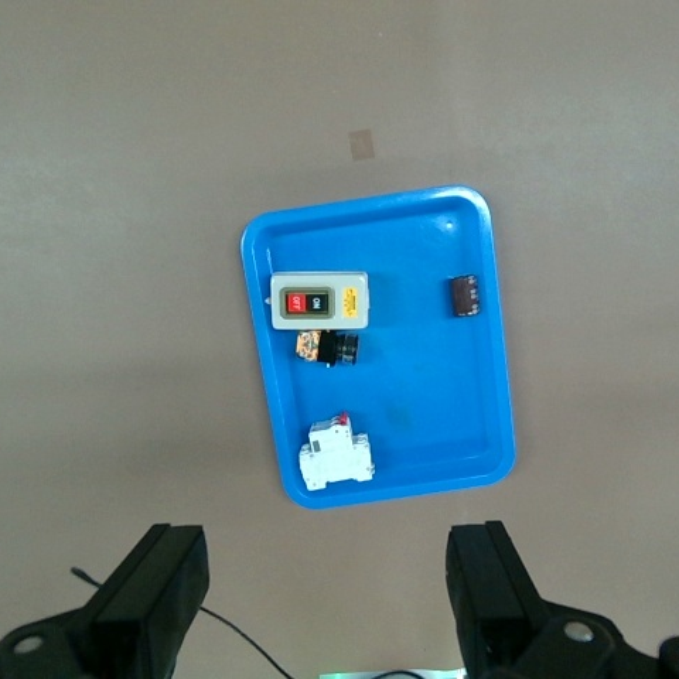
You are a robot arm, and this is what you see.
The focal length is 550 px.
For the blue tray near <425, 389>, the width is 26.1 cm.
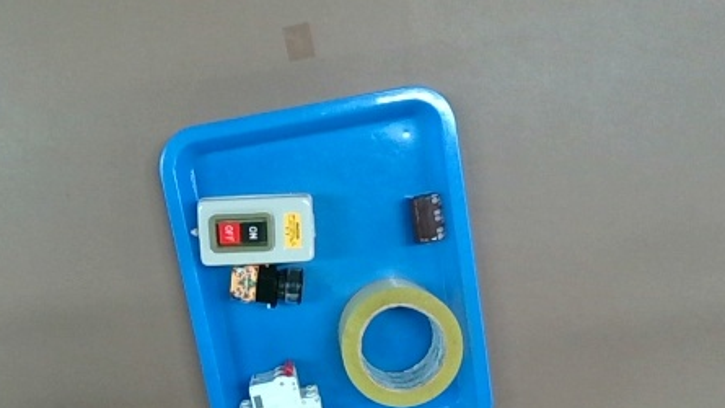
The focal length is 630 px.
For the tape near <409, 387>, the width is 11.9 cm.
